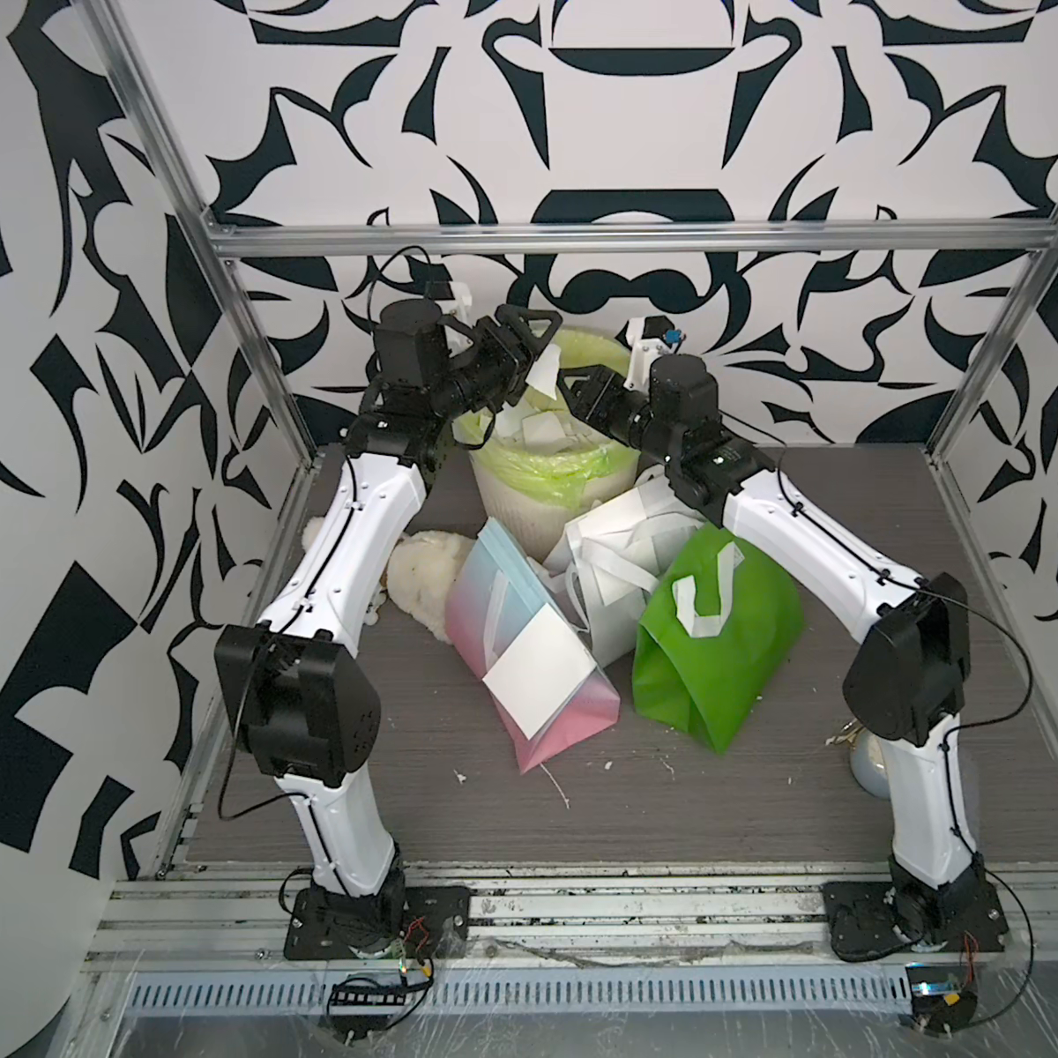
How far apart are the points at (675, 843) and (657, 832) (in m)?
0.03
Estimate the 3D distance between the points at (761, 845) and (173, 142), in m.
1.16
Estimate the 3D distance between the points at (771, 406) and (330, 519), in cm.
90.1
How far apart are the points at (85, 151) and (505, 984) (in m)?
1.05
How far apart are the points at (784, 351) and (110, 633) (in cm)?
105.7
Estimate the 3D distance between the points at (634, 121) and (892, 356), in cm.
58.8
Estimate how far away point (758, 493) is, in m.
0.63
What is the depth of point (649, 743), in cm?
89.0
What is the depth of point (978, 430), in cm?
118.0
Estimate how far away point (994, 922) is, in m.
0.75
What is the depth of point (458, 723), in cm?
90.7
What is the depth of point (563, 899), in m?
0.77
